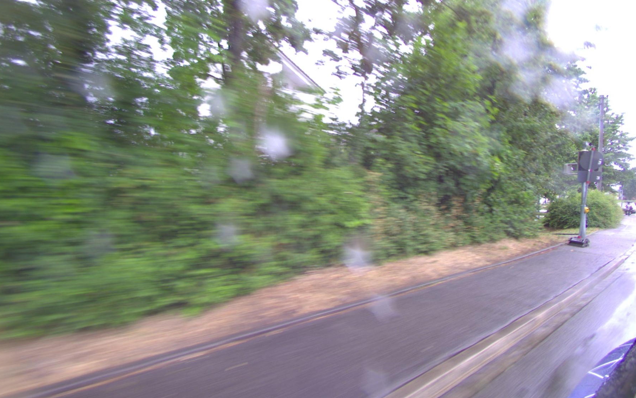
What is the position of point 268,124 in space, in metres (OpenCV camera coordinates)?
(-0.74, -1.08, 5.27)

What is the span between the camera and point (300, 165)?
613 centimetres

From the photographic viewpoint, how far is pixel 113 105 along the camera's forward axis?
12.4ft

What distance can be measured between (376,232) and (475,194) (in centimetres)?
327

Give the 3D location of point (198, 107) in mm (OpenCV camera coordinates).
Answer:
(-1437, -1068, 4248)

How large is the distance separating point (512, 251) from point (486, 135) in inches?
105

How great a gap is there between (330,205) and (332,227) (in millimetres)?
355

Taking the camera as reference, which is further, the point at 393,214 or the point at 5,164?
the point at 393,214

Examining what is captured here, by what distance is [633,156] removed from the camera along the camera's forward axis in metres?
40.4

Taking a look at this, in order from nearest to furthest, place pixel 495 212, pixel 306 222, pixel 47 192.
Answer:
pixel 47 192
pixel 306 222
pixel 495 212

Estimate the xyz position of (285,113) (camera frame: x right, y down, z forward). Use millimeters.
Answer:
(-472, -1213, 5199)

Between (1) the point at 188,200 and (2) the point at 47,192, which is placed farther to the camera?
(1) the point at 188,200

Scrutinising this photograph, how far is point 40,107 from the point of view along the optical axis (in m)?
3.19

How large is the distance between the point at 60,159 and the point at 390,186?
17.3 ft

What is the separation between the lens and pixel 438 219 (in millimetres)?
7356

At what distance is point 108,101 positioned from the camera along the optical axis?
3646mm

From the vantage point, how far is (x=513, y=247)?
874 centimetres

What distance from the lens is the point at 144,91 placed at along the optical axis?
381 cm

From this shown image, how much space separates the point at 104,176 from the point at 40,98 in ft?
3.29

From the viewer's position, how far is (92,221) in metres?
3.47

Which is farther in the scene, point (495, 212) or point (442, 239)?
point (495, 212)

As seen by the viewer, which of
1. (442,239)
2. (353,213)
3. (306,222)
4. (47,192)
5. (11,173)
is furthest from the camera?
(442,239)

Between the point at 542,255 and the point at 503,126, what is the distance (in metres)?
4.04
